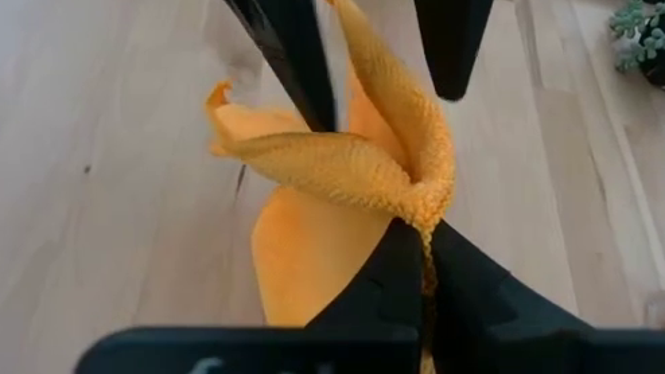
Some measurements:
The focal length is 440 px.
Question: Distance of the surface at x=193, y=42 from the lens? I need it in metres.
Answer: about 0.32 m

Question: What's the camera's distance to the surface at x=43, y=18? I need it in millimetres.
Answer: about 306 mm

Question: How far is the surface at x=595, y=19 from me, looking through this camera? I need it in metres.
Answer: about 0.44 m

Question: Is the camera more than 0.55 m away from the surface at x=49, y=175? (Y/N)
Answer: N

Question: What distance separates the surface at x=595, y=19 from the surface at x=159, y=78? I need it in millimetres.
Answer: about 441 mm

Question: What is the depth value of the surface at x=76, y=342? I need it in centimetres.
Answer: about 23 cm

